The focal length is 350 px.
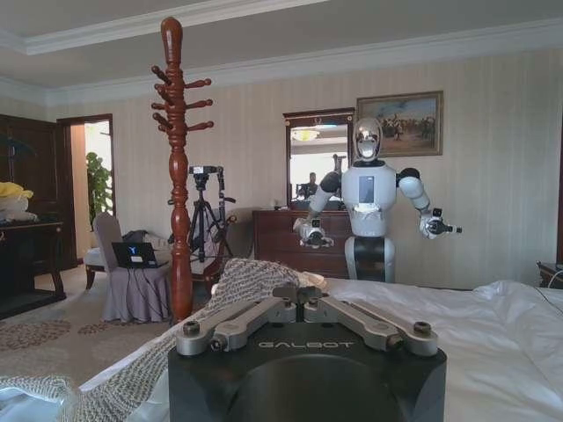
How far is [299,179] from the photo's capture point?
12.056 ft

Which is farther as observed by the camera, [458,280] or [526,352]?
[458,280]

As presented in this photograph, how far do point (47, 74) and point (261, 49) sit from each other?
8.745ft

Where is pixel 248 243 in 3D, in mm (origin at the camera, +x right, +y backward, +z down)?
(-324, -3882, 329)

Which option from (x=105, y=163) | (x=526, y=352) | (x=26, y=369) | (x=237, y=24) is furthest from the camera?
(x=105, y=163)

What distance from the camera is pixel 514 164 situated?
309.5 centimetres

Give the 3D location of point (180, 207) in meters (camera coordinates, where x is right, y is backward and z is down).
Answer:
(-0.407, -1.456, -0.025)

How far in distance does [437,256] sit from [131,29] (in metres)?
3.541

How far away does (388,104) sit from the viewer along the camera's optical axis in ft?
11.106

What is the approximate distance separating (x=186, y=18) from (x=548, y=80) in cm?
316.0

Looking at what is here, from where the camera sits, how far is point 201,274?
331.8 cm

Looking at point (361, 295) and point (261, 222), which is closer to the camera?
point (361, 295)

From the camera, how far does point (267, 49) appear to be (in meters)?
3.448

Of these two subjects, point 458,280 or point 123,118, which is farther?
point 123,118

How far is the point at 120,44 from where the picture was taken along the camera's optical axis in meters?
3.256

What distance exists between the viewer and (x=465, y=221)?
3253 millimetres

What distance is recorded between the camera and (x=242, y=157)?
391.3 cm

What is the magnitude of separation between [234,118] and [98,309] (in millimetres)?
2398

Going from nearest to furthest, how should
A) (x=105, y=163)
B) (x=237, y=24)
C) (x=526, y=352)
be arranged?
(x=526, y=352), (x=237, y=24), (x=105, y=163)

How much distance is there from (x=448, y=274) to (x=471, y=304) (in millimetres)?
2134

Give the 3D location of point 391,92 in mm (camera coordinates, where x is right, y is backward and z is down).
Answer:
(1119, -3385, -1195)

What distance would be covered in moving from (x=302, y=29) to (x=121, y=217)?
315.8 centimetres

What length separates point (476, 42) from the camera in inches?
123.16
